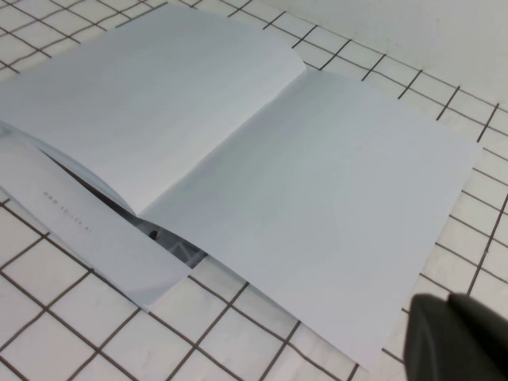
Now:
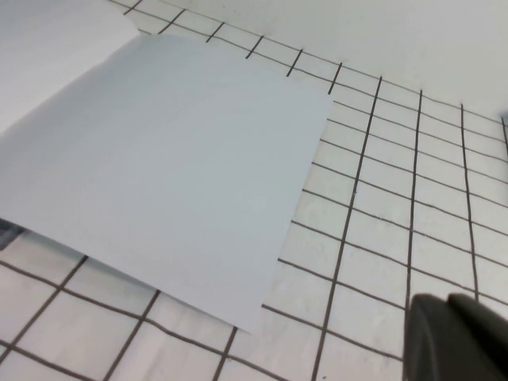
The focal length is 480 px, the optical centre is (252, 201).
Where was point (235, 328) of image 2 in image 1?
[357, 364]
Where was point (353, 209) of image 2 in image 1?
[481, 269]
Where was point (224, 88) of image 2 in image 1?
[375, 130]
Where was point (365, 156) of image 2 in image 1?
[504, 213]
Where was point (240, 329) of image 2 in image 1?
[360, 366]
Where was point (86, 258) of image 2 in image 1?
[248, 283]
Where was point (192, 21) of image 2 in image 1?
[355, 54]
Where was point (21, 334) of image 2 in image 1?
[202, 337]
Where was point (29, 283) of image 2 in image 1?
[209, 298]
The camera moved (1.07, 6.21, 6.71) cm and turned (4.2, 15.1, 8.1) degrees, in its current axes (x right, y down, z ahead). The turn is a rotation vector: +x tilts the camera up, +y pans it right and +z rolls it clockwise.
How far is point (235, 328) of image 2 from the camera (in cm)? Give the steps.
Match in image 1: (357, 364)
Lens distortion: small
With the camera's turn undone = (357, 364) rotated by (-4.2, -15.1, -8.1) degrees = (255, 391)
Disparity in y = 391 - 328 = 63 px
Pixels from centre = 391 - 201 = 190 px
Depth = (focal length × move down - pixels from centre × move ahead) / disparity = (480 × 6.21 - 190 × 6.71) / 63 = (2980.8 - 1274.9) / 63 = 1705.9 / 63 = 27.1 cm
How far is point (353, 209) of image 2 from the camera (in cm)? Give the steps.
Match in image 1: (481, 269)
Lens distortion: small
With the camera's turn undone = (481, 269) rotated by (-4.2, -15.1, -8.1) degrees = (351, 276)
Disparity in y = 276 - 209 = 67 px
Pixels from centre = 276 - 201 = 75 px
Depth = (focal length × move down - pixels from centre × move ahead) / disparity = (480 × 6.21 - 75 × 6.71) / 67 = (2980.8 - 503.25) / 67 = 2477.55 / 67 = 37.0 cm
